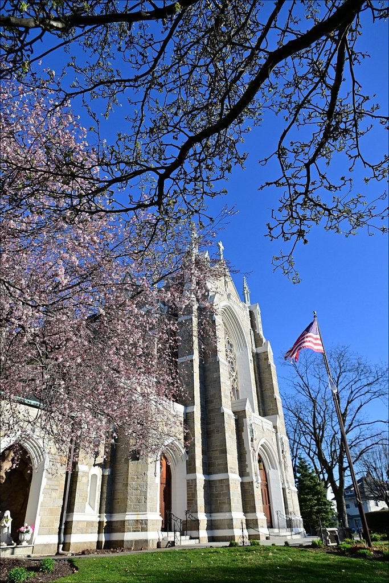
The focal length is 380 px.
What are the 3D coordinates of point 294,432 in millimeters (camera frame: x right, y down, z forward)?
(10442, 14684, 39594)

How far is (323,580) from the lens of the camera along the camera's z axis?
30.7 ft

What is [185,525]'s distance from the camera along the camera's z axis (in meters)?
16.2

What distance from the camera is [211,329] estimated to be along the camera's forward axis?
16.0 m

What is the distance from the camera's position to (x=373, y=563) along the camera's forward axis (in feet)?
41.5

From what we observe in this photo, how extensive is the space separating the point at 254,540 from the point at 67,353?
13597 millimetres

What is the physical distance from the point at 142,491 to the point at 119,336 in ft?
26.1

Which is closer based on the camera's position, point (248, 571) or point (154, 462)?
point (248, 571)

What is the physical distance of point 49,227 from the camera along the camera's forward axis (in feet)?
23.3

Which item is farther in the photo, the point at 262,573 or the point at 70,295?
the point at 262,573

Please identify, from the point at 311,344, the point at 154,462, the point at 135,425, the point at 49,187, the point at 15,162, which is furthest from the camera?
the point at 311,344

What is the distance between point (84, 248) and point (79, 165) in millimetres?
4055

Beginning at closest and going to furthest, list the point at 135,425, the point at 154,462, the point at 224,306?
the point at 135,425 < the point at 154,462 < the point at 224,306

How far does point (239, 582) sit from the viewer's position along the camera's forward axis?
28.0 ft

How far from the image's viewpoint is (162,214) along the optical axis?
217 inches

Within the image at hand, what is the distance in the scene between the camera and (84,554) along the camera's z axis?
41.1ft

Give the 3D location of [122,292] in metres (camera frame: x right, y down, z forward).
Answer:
(-1.72, 0.03, 9.09)

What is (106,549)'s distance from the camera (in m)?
13.7

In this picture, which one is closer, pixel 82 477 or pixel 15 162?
pixel 15 162

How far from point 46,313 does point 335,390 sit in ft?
50.1

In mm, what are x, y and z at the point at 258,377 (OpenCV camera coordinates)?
(4500, 5994, 26578)

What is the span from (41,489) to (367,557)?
11.8 metres

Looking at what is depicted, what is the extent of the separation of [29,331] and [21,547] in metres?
8.05
